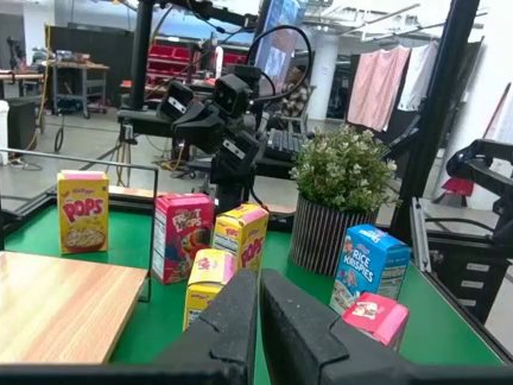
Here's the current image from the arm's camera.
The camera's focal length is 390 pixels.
the yellow carton located at (81, 184) length: 5.0 inches
farther of the yellow carton located at (81, 184) and the blue cereal box: the yellow carton
grip width for the yellow carton located at (81, 184): 2.8 inches
